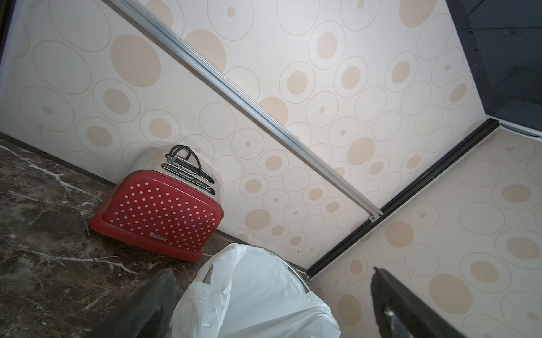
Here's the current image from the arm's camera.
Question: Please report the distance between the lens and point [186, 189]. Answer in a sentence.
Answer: Relative to the camera, point [186, 189] sits at a depth of 0.487 m.

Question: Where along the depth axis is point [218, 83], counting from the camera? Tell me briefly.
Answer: The camera depth at point [218, 83] is 0.501 m.

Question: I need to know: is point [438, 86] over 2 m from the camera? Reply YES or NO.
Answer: NO

